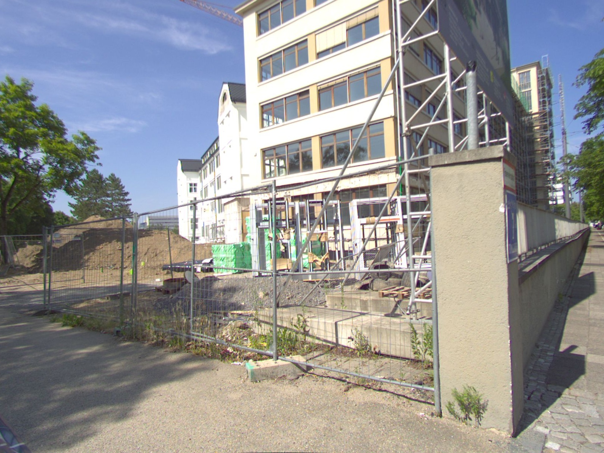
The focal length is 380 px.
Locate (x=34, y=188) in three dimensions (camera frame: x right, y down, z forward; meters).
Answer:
(-16.58, -2.32, 22.62)

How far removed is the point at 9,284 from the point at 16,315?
970cm

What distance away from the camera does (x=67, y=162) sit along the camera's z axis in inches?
859

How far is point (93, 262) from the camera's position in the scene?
2166 cm

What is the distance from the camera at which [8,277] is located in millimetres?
19730

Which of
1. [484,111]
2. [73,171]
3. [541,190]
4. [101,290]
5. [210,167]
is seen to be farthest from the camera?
[210,167]

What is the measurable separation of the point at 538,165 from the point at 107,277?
69.2 meters

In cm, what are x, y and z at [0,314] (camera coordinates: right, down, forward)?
(-741, 211, 895)

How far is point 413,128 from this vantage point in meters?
4.44

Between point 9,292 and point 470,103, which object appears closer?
point 470,103

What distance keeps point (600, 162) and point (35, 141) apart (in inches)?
1225

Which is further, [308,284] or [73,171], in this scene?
[73,171]

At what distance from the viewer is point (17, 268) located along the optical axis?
21599 mm

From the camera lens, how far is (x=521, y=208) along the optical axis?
8.41ft

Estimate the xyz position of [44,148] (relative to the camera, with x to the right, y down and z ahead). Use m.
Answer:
(-14.69, -4.35, 20.86)

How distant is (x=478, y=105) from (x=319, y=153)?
25.6m

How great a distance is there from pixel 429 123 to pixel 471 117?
1.38 m

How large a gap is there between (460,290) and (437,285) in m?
1.08

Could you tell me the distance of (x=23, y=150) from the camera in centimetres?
2528

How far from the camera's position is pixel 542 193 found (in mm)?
64863

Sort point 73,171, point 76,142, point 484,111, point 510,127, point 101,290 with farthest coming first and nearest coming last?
point 76,142 → point 73,171 → point 101,290 → point 510,127 → point 484,111

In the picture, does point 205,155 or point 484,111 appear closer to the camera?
point 484,111

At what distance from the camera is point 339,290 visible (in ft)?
34.6
